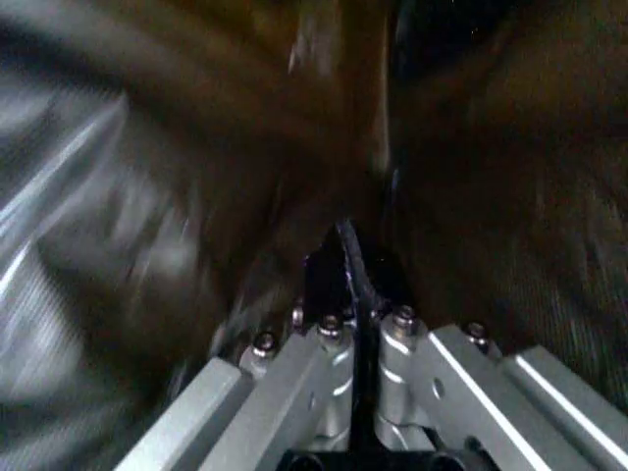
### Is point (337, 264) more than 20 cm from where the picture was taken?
No.

